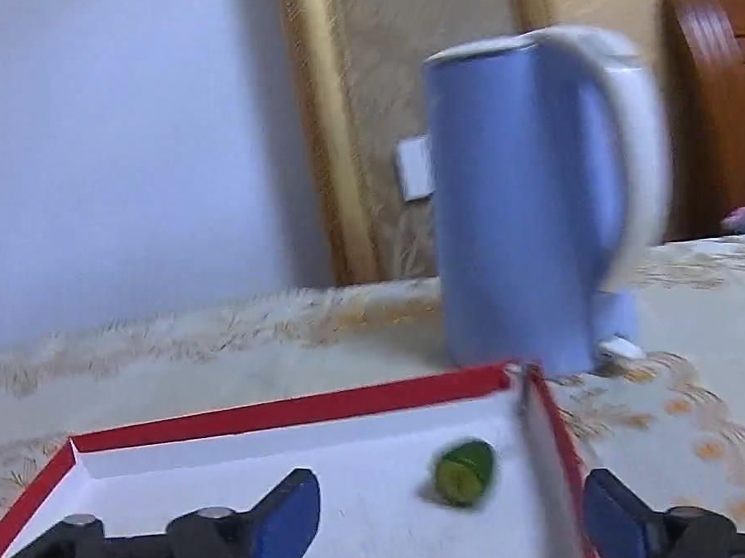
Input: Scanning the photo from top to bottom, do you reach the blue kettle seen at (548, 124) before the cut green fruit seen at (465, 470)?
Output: yes
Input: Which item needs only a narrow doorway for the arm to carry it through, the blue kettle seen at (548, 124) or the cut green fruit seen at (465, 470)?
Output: the cut green fruit
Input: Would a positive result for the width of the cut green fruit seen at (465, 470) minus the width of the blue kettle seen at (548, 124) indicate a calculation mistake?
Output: yes
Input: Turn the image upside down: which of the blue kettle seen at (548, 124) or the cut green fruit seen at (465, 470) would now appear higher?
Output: the cut green fruit
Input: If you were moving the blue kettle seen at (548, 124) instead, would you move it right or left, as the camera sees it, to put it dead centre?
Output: left
